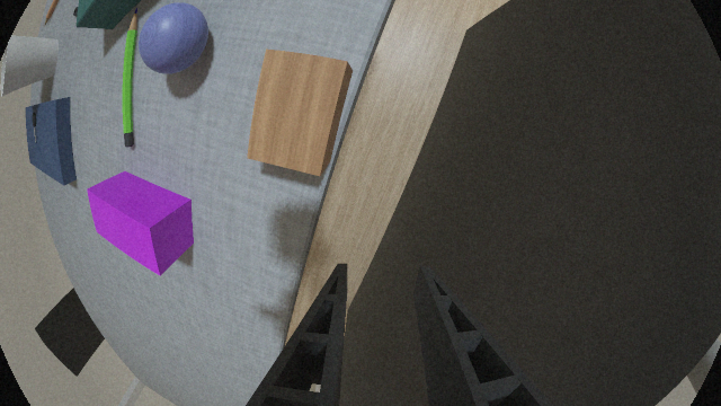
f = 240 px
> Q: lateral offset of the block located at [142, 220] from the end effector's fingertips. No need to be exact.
left by 134mm
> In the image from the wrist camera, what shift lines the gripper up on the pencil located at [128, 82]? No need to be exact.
left by 172mm and up by 101mm
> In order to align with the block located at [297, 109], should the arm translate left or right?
left
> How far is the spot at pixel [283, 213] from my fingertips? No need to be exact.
75mm
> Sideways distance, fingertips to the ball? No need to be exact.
left by 93mm
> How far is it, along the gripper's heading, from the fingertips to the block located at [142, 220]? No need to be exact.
16mm
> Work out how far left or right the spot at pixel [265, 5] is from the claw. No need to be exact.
left by 59mm
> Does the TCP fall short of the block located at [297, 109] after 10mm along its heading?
yes
